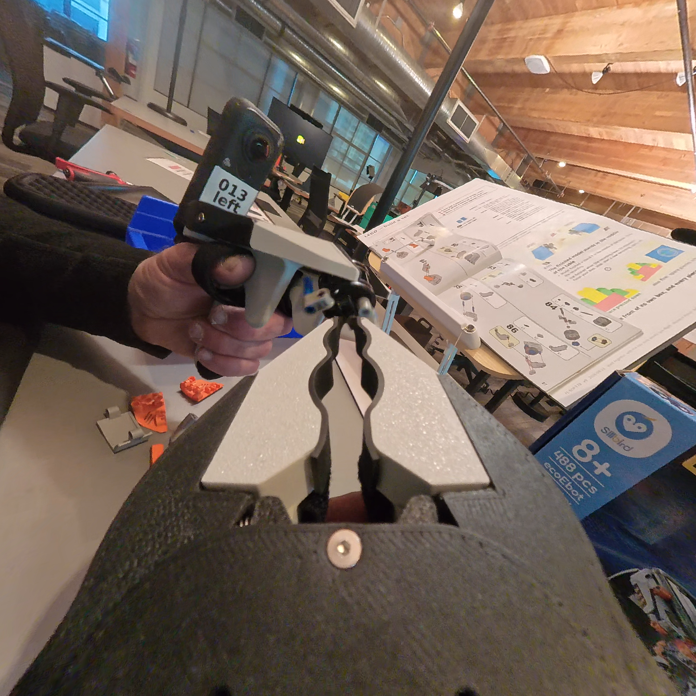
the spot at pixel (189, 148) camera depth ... 148.9 cm
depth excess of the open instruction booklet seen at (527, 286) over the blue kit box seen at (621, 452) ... 13.2 cm
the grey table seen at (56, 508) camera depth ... 18.7 cm
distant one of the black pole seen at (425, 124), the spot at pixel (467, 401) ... the black pole seen at (425, 124)
